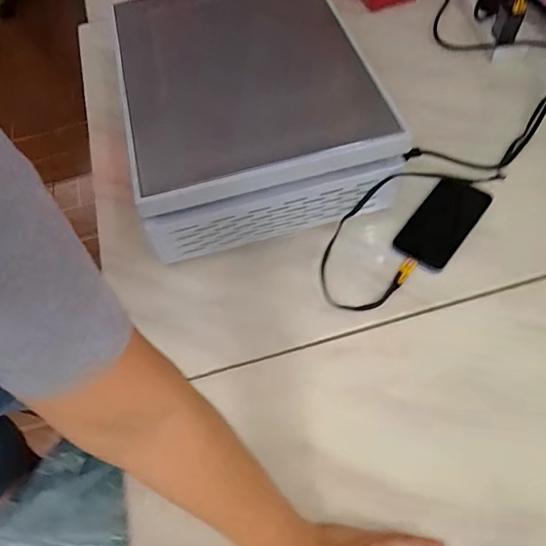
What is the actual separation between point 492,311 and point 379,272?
0.135 metres

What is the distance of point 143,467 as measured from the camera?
12.17 inches

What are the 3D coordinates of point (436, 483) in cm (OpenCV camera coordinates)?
(15.9, 20.4, 47.1)

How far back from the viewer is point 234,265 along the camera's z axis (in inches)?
23.53

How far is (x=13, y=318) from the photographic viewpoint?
0.218m

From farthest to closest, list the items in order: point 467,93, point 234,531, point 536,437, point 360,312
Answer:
point 467,93 > point 360,312 > point 536,437 > point 234,531

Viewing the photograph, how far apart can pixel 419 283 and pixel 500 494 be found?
0.236 metres

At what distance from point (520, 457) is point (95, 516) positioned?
0.469m

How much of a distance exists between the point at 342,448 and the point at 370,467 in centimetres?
3.2

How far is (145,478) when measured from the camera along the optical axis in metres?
0.317

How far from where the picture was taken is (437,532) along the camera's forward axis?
449 millimetres

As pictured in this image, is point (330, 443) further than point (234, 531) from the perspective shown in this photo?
Yes

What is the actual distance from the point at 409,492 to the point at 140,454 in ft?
0.951

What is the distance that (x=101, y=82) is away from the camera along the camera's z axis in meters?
0.803

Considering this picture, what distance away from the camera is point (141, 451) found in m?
0.298

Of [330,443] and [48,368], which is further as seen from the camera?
[330,443]

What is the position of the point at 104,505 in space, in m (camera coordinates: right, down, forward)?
(-0.201, 0.278, 0.563)

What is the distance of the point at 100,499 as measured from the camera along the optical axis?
568mm

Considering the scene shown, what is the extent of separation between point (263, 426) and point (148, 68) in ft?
1.741

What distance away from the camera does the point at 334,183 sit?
56.3 centimetres

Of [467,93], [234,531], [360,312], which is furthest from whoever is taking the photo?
[467,93]

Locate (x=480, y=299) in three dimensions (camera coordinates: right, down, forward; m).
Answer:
(0.245, 0.031, 0.570)

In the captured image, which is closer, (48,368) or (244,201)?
(48,368)
